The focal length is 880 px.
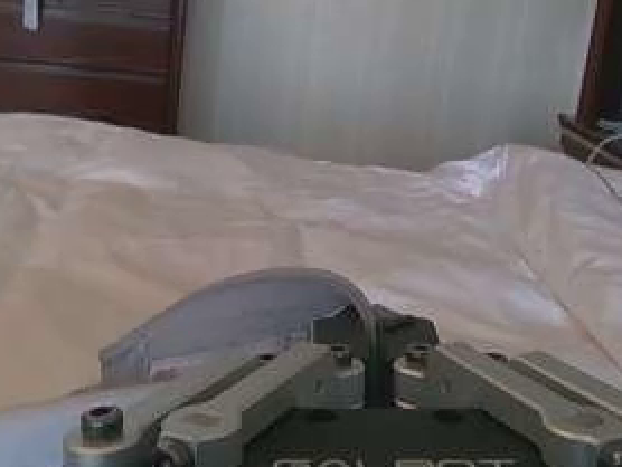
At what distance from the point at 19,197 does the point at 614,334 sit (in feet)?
2.200

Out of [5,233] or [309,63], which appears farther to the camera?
[309,63]

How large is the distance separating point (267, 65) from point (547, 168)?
7.261 feet

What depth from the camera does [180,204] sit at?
3.646ft

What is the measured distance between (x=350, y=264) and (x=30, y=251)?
13.22 inches

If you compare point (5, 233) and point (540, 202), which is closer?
point (5, 233)

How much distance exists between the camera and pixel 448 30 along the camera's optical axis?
337.7cm

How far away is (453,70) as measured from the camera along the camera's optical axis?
3.431 m

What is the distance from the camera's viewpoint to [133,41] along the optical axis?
9.163 feet

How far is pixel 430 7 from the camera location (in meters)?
3.341

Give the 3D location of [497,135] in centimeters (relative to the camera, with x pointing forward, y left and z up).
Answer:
(353.6, -75.9, 40.3)

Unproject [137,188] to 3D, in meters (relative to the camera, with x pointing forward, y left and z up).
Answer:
(1.156, 0.227, 0.061)

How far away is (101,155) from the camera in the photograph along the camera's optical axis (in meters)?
1.266

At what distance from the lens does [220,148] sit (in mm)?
1388

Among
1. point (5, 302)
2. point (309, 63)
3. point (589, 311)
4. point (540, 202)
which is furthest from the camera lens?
point (309, 63)

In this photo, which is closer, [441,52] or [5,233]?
[5,233]

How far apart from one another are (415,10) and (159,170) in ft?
7.652

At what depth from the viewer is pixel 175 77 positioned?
284.8 cm

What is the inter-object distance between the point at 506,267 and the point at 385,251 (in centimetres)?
14.4

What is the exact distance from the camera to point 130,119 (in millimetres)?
2874

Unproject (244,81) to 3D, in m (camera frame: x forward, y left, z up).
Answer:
(3.359, 0.254, 0.592)

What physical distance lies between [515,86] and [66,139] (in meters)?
2.508

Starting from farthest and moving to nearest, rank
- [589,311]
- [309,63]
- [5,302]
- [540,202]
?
[309,63], [540,202], [589,311], [5,302]
